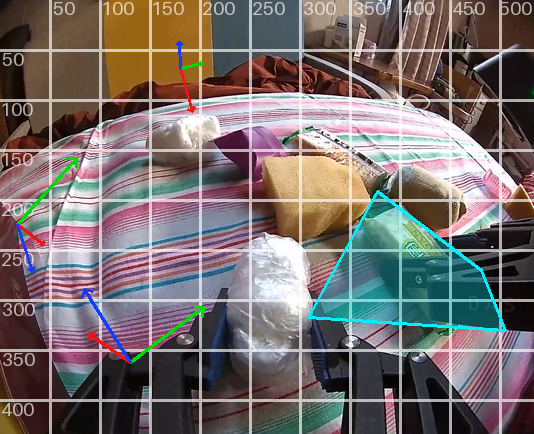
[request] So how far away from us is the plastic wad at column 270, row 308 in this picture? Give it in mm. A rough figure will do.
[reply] Depth: 85 mm.
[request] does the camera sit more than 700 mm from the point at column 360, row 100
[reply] no
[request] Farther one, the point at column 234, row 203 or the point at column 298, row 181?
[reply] The farther one is the point at column 234, row 203.
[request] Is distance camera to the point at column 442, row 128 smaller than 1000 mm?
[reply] yes
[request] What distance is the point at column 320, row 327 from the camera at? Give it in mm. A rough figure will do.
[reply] About 81 mm.
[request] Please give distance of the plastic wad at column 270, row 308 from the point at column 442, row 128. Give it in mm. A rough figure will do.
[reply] approx 612 mm
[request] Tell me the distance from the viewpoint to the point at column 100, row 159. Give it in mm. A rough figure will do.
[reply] The camera is 209 mm from the point at column 100, row 159.
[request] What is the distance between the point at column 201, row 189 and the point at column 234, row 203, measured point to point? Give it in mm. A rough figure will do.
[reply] Looks like 30 mm.
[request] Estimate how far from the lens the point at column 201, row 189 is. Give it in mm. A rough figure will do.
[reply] It's 176 mm away.
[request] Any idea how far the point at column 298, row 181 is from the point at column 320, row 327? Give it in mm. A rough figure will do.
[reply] They're about 87 mm apart.
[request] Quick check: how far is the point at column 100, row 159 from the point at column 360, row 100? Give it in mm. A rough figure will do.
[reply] Roughly 453 mm.
